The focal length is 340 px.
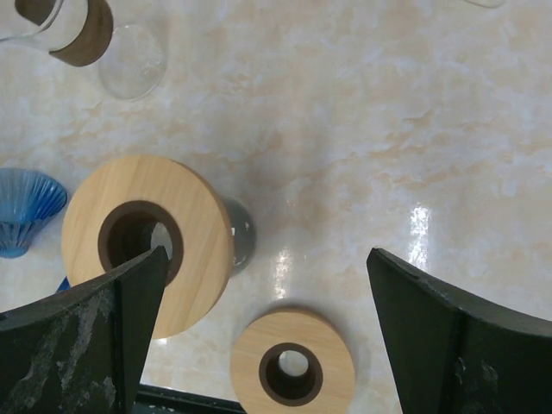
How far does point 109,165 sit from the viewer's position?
0.22 meters

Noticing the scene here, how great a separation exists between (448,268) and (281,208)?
169 millimetres

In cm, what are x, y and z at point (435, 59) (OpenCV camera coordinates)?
(15.0, -14.2, 31.5)

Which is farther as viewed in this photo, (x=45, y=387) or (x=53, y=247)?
(x=53, y=247)

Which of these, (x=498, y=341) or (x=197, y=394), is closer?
(x=498, y=341)

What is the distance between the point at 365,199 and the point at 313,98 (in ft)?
0.37

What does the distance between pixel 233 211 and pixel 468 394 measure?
29.5 cm

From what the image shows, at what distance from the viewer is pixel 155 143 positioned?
0.37 meters

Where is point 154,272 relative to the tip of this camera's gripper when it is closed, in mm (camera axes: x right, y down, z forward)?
(-44, 4, -17)

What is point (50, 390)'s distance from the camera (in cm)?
7.0

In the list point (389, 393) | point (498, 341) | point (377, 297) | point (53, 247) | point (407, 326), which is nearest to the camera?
point (498, 341)

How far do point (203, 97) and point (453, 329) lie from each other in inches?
13.21

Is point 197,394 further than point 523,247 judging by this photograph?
Yes

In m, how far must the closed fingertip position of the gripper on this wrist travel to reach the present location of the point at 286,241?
0.20

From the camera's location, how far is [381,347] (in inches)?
12.96

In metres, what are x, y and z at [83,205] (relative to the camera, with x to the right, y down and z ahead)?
(-0.129, -0.003, 0.225)

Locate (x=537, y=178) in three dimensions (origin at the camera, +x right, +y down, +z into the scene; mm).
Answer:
(236, -29, 301)

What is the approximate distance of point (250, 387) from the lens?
326 millimetres

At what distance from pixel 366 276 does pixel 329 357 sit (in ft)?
0.28

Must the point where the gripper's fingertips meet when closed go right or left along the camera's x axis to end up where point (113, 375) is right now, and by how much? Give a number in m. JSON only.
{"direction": "left", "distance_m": 0.044}

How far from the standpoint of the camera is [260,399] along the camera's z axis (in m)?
0.33

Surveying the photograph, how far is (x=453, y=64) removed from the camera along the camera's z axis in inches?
12.29

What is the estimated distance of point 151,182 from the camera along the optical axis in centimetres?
21.4

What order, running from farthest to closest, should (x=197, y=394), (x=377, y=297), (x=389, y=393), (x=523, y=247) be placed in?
(x=197, y=394) > (x=389, y=393) > (x=523, y=247) > (x=377, y=297)

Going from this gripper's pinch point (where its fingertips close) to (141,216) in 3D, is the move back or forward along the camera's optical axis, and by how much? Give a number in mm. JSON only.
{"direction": "forward", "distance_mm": 73}

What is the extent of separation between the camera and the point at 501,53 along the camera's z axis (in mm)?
304

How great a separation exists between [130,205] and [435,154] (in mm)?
268
